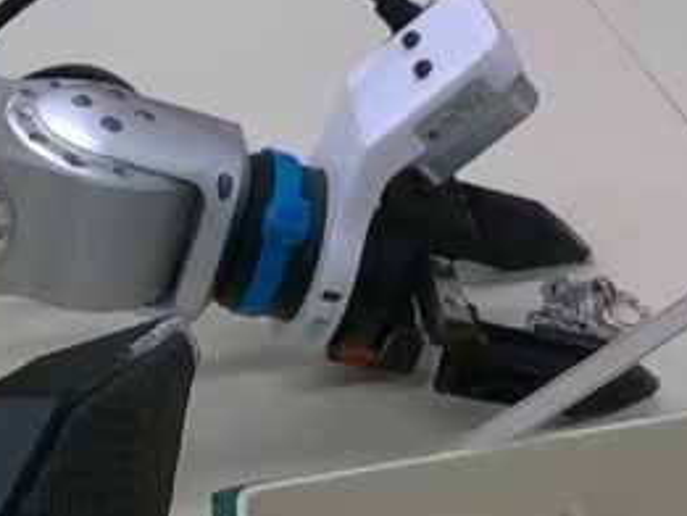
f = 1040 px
1. Give the depth of the surface at (64,488) relative to the camera. Use cm.
7.3 cm.
2. Give the depth of the surface at (385,377) relative to the camera. Use cm.
35.2 cm.
3. Give the depth of the surface at (567,469) relative to the camera. Use cm.
25.7 cm.
4. Give the depth of the surface at (540,14) relative to the camera. Use cm.
56.7 cm.
